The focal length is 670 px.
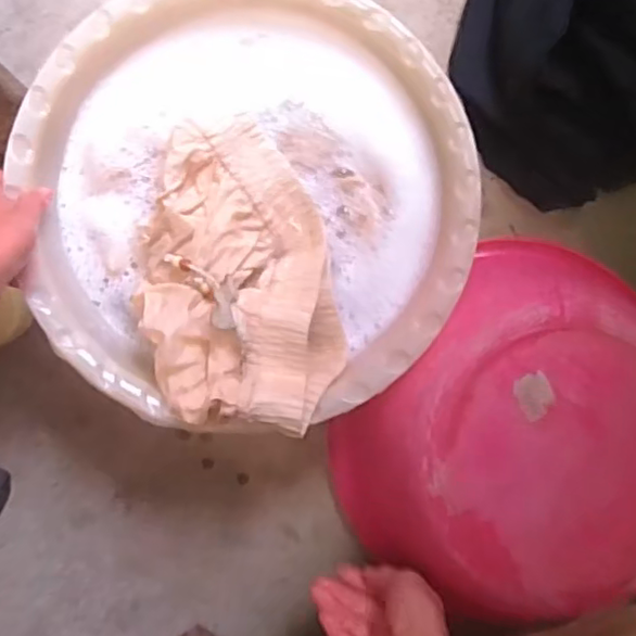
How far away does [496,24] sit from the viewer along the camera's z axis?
61.0cm

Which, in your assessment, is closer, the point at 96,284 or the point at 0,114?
the point at 0,114

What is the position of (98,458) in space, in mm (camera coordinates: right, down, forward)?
(-201, 126, 632)

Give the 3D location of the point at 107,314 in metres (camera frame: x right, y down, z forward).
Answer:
(-0.173, -0.005, 0.557)

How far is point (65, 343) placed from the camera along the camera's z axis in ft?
1.642

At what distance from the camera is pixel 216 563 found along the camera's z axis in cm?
64.9

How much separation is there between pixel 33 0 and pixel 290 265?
1.186 ft

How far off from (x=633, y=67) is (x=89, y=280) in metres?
0.503

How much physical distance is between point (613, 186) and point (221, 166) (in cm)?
38.3

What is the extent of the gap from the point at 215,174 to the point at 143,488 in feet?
0.990

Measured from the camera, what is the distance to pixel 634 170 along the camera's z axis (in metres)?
0.633

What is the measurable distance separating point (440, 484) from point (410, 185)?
0.237 m

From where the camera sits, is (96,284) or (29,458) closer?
(96,284)

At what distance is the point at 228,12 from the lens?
51.3cm

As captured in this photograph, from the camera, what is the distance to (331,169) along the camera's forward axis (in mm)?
557

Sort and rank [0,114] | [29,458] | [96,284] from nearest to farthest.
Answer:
[0,114] < [96,284] < [29,458]

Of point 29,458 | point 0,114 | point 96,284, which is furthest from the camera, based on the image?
point 29,458

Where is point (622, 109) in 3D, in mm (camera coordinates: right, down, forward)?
(277, -190, 587)

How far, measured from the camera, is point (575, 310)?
1.736 feet

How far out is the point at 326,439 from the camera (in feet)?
2.070

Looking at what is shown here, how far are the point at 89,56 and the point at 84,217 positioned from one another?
12.9cm

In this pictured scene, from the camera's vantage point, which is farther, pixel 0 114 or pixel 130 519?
pixel 130 519

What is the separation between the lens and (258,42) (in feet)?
1.784
